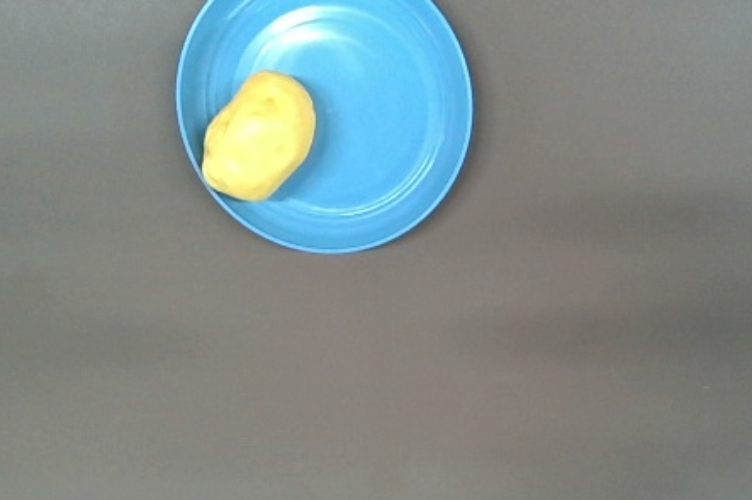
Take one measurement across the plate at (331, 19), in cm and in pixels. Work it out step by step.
True span ≈ 20.0 cm
Edge pixels: (177, 100), (472, 100)
Span in pixels = 472 - 177 = 295 px
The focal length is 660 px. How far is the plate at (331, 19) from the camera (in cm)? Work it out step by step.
Depth = focal length × true span / span in pixels = 660 × 20.0 / 295 = 44.7 cm
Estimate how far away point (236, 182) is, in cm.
43.8
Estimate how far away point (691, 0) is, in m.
0.442
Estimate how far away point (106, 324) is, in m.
0.516
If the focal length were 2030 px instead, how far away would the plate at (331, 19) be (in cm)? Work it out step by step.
Depth = focal length × true span / span in pixels = 2030 × 20.0 / 295 = 137.6 cm
